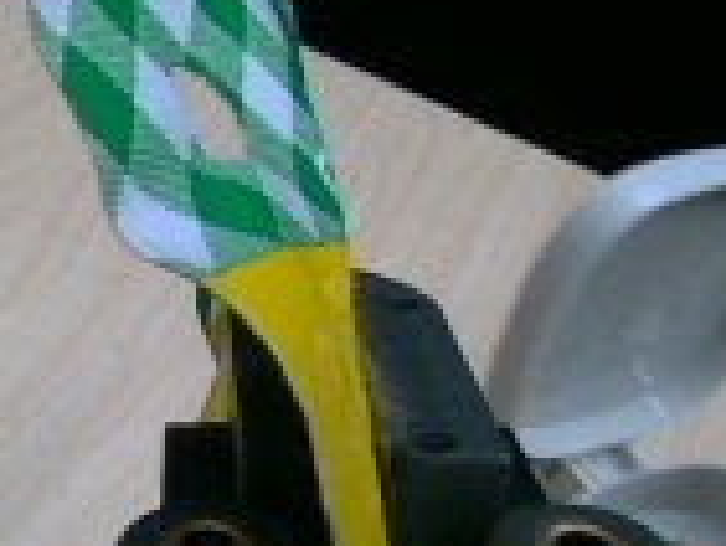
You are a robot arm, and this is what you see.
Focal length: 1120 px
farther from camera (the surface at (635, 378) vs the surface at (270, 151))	surface at (635, 378)
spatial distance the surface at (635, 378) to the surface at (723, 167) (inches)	2.4
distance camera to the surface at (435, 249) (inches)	19.7
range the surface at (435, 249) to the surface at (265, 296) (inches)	16.8
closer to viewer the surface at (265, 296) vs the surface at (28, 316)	surface at (265, 296)
